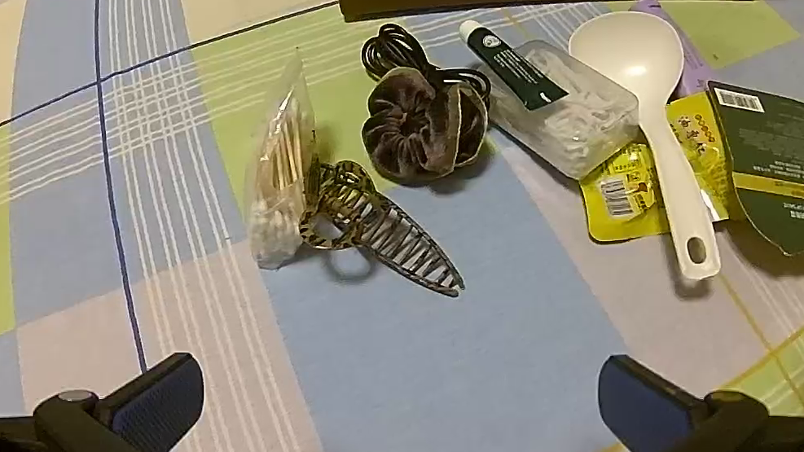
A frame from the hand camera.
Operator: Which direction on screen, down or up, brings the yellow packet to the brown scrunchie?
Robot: up
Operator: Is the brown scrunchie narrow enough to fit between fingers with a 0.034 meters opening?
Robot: no
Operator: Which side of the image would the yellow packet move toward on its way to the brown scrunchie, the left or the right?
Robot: left
